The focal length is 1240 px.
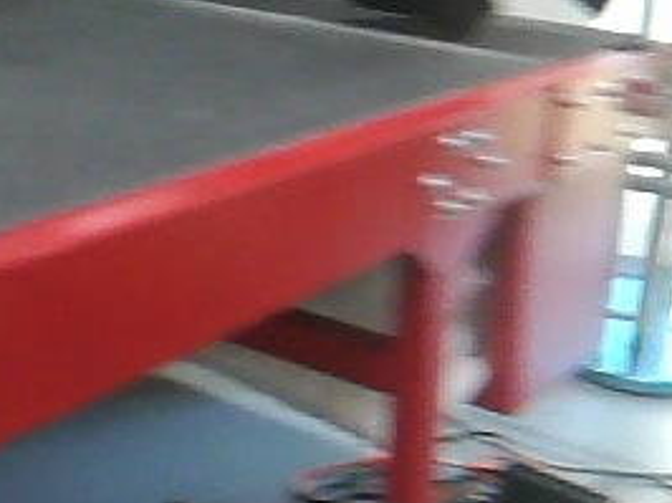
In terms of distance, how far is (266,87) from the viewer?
3.421ft

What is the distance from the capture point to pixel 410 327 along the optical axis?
1065mm

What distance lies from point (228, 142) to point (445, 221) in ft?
0.741

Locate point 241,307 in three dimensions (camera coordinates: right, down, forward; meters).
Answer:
(-0.060, 0.035, 0.792)

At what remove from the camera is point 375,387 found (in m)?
1.106

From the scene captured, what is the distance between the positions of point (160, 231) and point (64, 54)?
45.9 cm

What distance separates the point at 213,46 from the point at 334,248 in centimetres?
40.1

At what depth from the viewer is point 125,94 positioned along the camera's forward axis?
992 millimetres

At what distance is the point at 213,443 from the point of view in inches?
81.73

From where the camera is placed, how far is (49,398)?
65.3 centimetres

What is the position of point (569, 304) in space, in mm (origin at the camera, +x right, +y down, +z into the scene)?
(251, 57, 1347)

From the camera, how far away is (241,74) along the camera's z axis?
1095 mm

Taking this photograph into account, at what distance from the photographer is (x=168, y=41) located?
1.228m

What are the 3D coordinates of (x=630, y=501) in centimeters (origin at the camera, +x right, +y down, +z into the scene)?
(47.3, 40.2, 200.4)

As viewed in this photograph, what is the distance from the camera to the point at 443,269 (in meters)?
1.034
